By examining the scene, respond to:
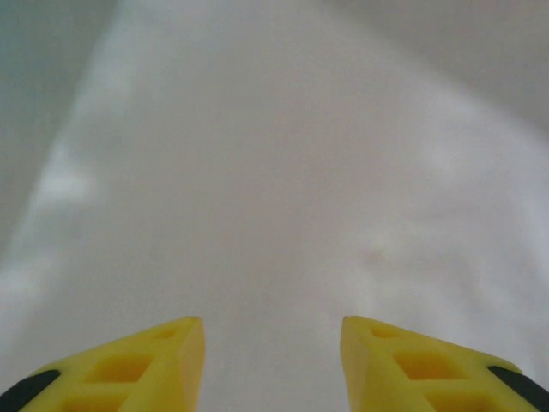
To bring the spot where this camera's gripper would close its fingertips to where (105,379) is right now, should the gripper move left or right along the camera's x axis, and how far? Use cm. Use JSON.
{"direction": "left", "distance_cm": 3.4}

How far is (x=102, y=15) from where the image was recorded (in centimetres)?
17.6

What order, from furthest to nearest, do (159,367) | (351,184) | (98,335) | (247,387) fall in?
(351,184) > (247,387) > (98,335) > (159,367)

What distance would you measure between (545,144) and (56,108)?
338mm

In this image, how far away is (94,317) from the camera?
17.3cm

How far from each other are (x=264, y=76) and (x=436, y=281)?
17.8 centimetres

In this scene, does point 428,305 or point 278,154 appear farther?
point 428,305

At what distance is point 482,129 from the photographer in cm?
24.5

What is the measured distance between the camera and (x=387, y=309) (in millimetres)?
220

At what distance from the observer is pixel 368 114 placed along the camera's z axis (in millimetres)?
219

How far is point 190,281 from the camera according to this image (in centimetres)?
18.6

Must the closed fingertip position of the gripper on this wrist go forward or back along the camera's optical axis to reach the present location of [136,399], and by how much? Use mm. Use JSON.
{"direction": "back", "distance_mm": 38}

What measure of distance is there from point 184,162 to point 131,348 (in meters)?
0.128

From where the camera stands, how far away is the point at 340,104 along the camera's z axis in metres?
0.213

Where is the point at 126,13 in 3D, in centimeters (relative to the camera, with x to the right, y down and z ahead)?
(-7.7, -10.4, 17.9)

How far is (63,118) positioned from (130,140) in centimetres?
3.3

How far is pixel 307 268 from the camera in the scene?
205 millimetres

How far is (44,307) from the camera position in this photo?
6.55 inches

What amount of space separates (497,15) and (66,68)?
29.5 cm

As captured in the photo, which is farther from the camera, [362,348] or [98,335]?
[98,335]

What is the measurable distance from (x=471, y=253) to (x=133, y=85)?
0.812ft

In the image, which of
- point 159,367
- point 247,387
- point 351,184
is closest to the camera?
point 159,367

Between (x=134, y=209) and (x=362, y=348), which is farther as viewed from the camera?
(x=134, y=209)

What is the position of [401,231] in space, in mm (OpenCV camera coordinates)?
(88, 16, 224)

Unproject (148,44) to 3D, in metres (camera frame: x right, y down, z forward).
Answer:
(-0.066, -0.089, 0.182)

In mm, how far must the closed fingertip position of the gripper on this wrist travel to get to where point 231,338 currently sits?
109

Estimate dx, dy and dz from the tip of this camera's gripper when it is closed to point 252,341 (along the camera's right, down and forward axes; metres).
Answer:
(-0.011, 0.043, 0.102)
